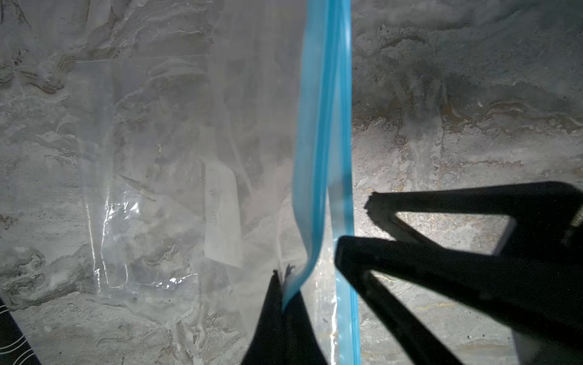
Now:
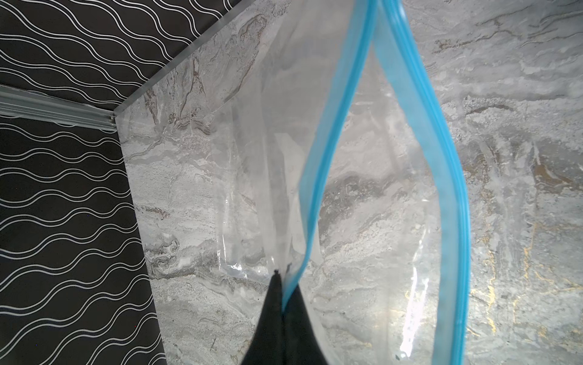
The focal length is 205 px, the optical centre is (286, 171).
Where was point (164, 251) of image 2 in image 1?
[23, 271]
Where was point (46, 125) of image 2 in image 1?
out of view
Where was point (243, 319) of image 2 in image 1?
[155, 326]
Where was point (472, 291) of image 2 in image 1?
hidden
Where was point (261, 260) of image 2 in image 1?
[165, 255]
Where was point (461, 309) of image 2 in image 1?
hidden
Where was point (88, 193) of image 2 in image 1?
out of view
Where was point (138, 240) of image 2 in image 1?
out of view
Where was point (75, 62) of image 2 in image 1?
out of view
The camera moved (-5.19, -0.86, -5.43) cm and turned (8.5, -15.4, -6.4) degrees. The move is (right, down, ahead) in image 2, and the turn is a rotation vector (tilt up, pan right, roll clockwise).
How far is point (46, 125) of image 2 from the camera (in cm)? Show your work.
Same point in image 1: out of view, so can't triangulate
Depth by eye ≈ 42.2 cm
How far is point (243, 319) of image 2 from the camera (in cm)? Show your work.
Same point in image 1: (155, 326)
Lens distortion: small, but non-square pixels can throw off triangulation
Depth by eye ≈ 33.8 cm
